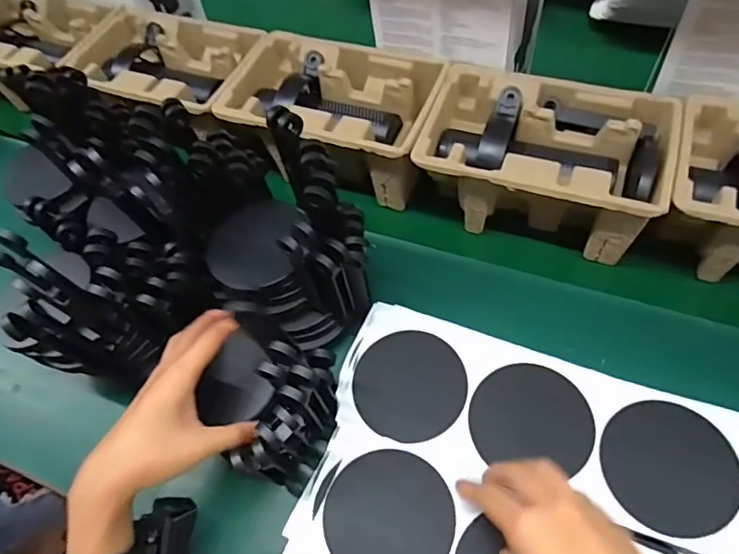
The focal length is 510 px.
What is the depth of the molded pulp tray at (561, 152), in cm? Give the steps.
Endpoints: (410, 152), (671, 196)
Actual size: about 27.0 cm
Apparent size = sqrt((671 - 410)^2 + (196 - 152)^2) = 265 px
Depth = focal length * actual size / apparent size = 510 * 27.0 / 265 = 52.0 cm
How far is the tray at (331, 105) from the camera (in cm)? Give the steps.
Endpoints: (223, 87), (417, 136)
Actual size: about 22.8 cm
Apparent size = sqrt((417 - 223)^2 + (136 - 87)^2) = 200 px
Depth = focal length * actual size / apparent size = 510 * 22.8 / 200 = 58.1 cm
